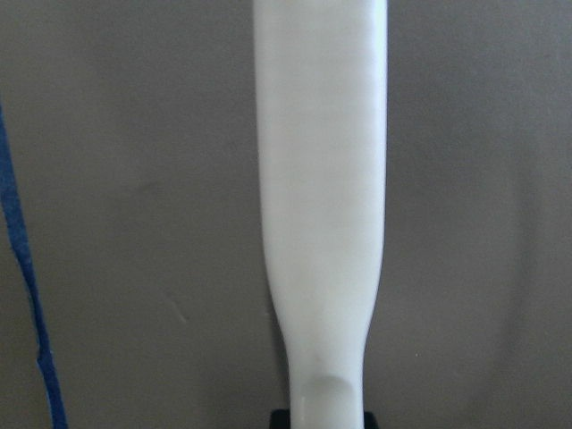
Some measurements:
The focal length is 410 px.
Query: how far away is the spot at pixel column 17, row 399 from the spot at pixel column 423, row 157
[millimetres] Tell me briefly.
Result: Roughly 258 mm.
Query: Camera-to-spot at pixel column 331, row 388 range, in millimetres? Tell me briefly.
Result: Depth: 122 mm.
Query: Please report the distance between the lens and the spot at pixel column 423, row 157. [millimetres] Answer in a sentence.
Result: The depth is 210 mm.
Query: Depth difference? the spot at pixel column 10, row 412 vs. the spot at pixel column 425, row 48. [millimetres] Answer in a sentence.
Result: The gap is 30 mm.
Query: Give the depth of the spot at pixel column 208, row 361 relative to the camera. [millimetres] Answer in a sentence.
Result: I'd say 227 mm.
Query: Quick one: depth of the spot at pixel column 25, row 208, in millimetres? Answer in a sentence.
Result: The camera is 212 mm from the spot at pixel column 25, row 208.
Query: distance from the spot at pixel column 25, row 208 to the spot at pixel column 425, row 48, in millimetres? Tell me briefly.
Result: Around 217 mm.
